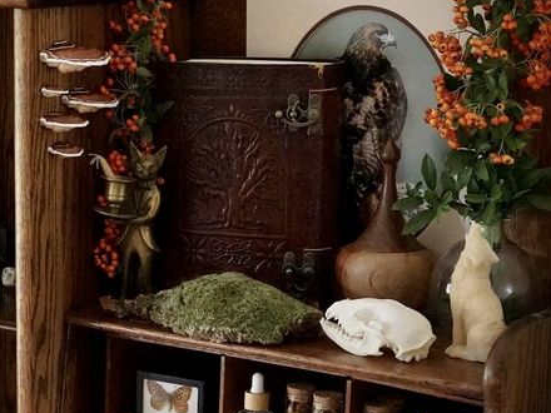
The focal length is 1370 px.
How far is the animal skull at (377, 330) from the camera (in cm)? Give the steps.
Edge pixels: (319, 322), (435, 336)
Real span ~ 15.1 cm
Span in pixels = sqrt((435 - 319)**2 + (336 - 322)**2) = 117 px
Depth = focal length * real span / span in pixels = 1370 * 15.1 / 117 = 176.8 cm
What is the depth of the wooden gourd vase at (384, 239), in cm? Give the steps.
Edge pixels: (394, 144), (364, 298)
Real span ~ 21.8 cm
Span in pixels = sqrt((394 - 364)**2 + (298 - 144)**2) = 157 px
Depth = focal length * real span / span in pixels = 1370 * 21.8 / 157 = 190.2 cm
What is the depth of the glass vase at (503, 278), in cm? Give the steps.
Edge pixels: (505, 232), (506, 323)
Real span ~ 12.0 cm
Span in pixels = sqrt((506 - 505)**2 + (323 - 232)**2) = 91 px
Depth = focal length * real span / span in pixels = 1370 * 12.0 / 91 = 180.7 cm
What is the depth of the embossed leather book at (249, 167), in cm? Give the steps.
Edge pixels: (314, 63), (314, 306)
Real span ~ 35.1 cm
Span in pixels = 306 - 63 = 243 px
Depth = focal length * real span / span in pixels = 1370 * 35.1 / 243 = 197.9 cm
